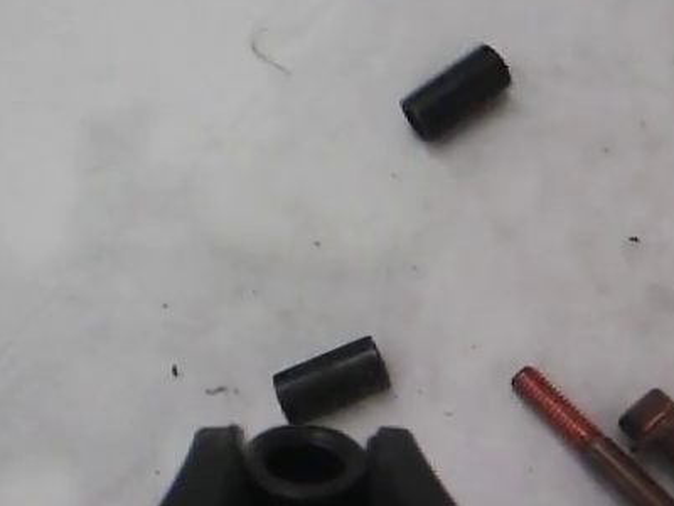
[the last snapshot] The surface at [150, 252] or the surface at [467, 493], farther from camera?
the surface at [150, 252]
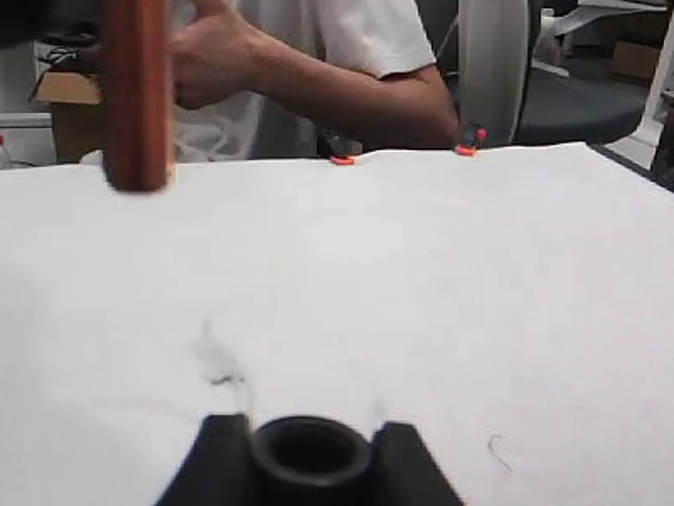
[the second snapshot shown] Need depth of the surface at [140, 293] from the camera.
50.1 centimetres
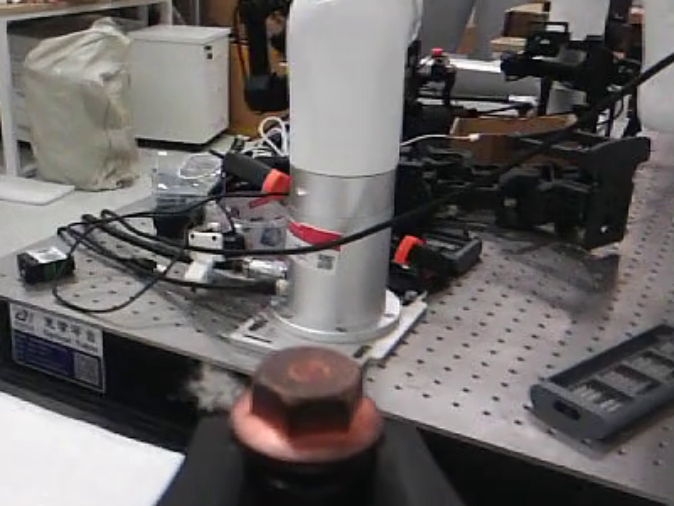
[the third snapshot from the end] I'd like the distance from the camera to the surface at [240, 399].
27.4 centimetres
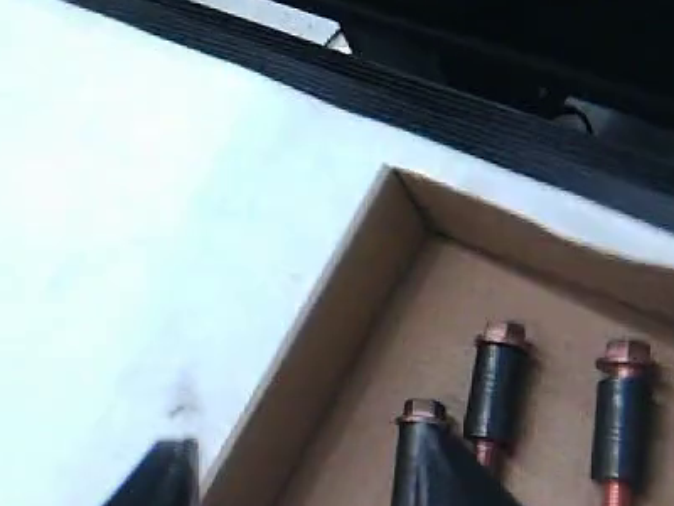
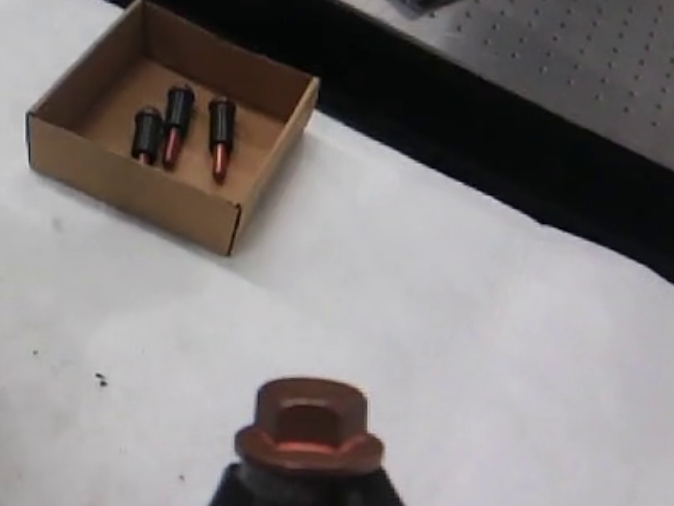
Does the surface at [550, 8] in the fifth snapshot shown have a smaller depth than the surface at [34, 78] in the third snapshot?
yes
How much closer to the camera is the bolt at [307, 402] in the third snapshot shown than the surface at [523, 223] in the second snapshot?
53.9 centimetres
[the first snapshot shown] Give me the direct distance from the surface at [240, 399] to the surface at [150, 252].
6.7 centimetres
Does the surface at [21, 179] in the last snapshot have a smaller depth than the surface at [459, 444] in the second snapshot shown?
no
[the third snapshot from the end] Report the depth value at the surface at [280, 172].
89.5 centimetres
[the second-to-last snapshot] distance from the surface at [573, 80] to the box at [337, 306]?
14.8 centimetres
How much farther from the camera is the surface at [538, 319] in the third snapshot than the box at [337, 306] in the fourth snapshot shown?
48.7 centimetres
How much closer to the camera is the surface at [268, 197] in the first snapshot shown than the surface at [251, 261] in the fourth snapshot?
8.6 centimetres
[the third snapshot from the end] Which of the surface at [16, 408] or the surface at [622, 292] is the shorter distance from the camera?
the surface at [16, 408]
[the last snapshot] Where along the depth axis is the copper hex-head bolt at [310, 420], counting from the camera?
10.3 centimetres
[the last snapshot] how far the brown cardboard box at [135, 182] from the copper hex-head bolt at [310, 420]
44.1 centimetres
